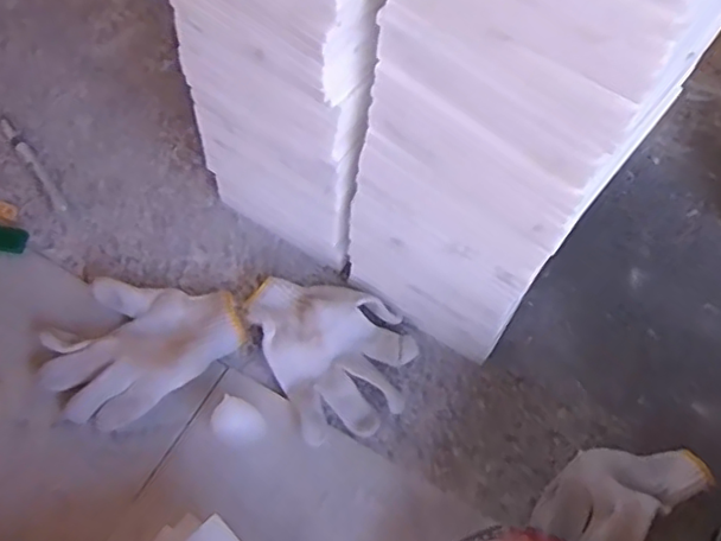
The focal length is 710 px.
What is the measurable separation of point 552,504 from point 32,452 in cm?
44.5

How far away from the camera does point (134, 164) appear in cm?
75.4

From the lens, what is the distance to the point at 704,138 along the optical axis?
0.821 meters

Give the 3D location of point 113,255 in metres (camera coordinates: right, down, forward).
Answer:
(-0.250, -0.015, 0.707)

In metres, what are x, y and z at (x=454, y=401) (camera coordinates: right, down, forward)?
(0.087, 0.121, 0.654)

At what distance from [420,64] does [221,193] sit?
14.23 inches

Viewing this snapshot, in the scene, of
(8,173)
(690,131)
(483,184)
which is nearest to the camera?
(483,184)

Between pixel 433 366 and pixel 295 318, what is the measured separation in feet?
0.450

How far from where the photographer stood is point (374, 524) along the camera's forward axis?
0.585 metres

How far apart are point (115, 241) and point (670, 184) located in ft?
1.959

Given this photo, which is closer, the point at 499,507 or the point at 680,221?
the point at 499,507

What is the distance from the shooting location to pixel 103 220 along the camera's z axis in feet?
2.371

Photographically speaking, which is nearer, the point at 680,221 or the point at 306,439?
the point at 306,439

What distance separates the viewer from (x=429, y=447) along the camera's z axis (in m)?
0.628

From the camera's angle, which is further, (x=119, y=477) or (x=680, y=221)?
(x=680, y=221)

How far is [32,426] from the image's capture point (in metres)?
0.607

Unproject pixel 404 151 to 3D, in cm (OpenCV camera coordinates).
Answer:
(3.0, -8.1, 48.0)

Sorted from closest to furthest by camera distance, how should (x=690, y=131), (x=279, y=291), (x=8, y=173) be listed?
(x=279, y=291) → (x=8, y=173) → (x=690, y=131)

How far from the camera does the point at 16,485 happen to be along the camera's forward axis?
58.9 cm

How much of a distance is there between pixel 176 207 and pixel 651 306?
495mm

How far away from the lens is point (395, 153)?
491 millimetres

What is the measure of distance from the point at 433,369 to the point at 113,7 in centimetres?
59.0

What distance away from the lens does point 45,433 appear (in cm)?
60.8
